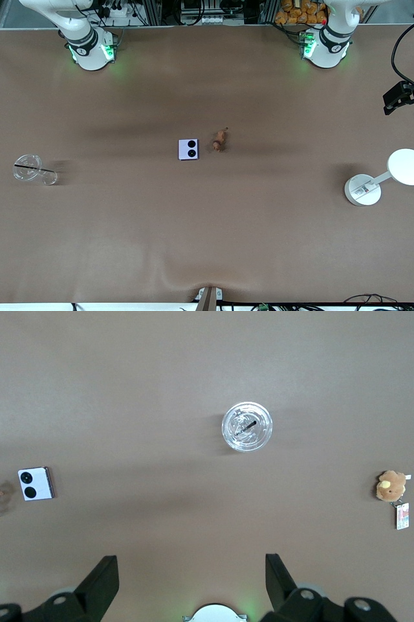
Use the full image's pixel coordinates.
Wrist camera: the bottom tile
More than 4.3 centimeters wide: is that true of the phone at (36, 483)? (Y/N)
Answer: Y.
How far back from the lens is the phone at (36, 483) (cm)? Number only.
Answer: 64.9
